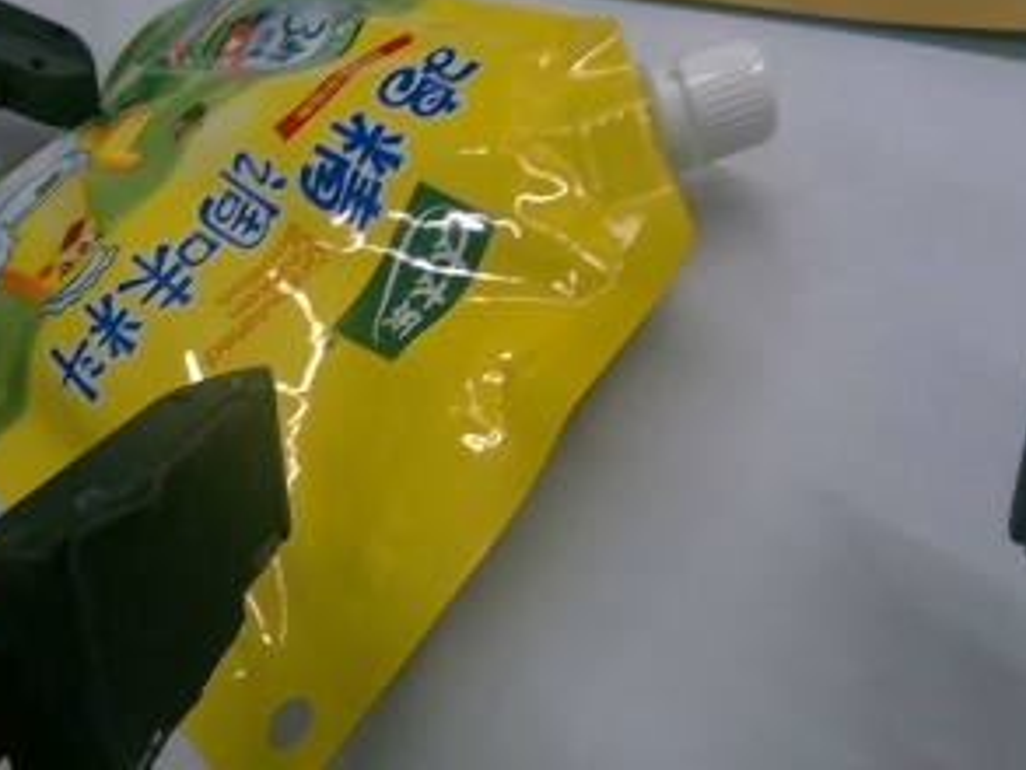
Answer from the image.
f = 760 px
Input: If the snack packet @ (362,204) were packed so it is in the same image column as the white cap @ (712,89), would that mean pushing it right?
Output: yes
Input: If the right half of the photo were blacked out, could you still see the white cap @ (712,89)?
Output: no
